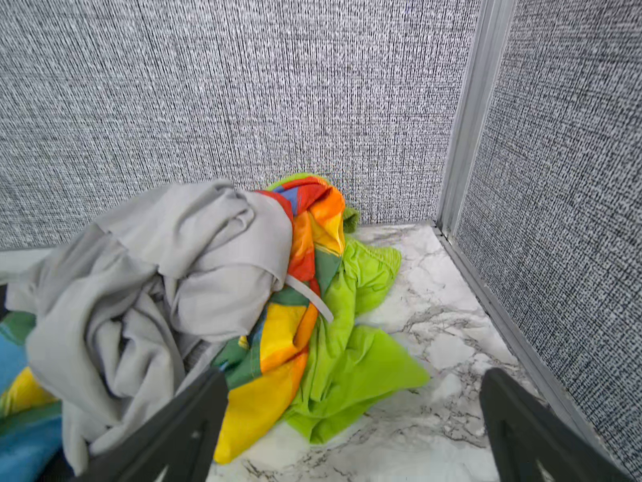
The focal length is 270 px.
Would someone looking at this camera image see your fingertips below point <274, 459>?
no
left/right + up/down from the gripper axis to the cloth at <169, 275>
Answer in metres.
left: 0.15 m, then down: 0.04 m
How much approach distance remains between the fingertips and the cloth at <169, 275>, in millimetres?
123 mm
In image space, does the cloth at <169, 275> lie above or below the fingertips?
above
